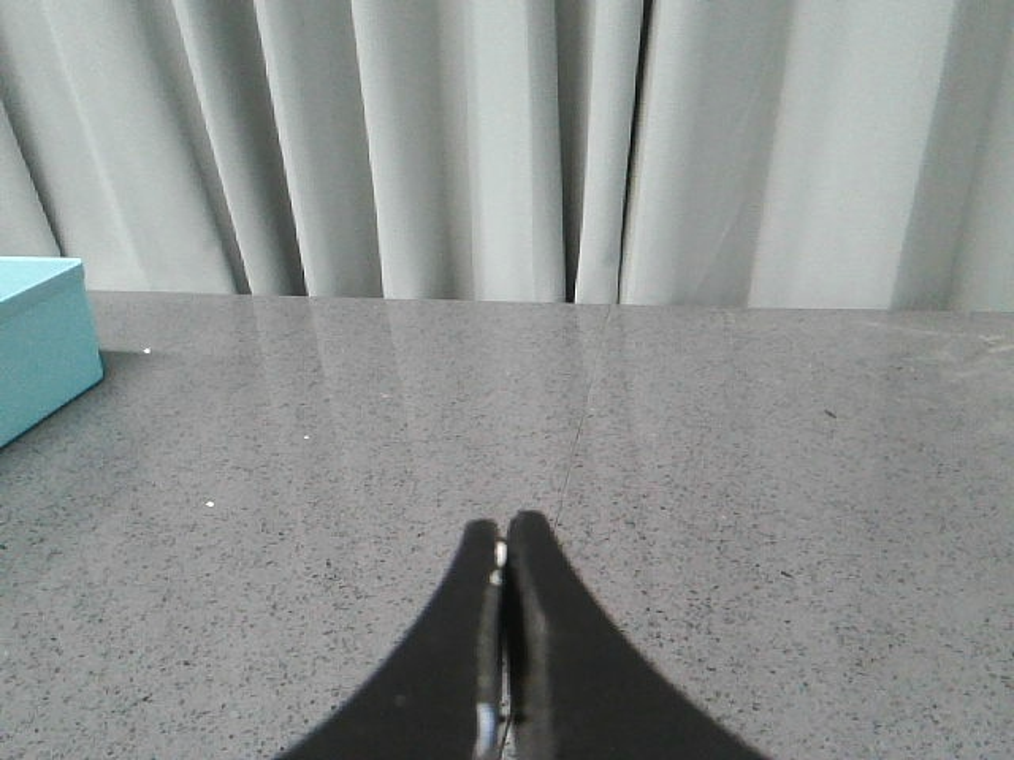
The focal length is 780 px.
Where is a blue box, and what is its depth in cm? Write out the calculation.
Position in the image: (51, 363)
Edge pixels: (51, 258), (51, 412)
Apparent size = 412 - 258 = 154 px
Real size: about 12.5 cm
Depth = focal length * real size / apparent size = 780 * 12.5 / 154 = 63.3 cm
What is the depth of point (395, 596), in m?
0.406
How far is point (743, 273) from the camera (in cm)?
72.7
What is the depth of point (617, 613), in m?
0.386
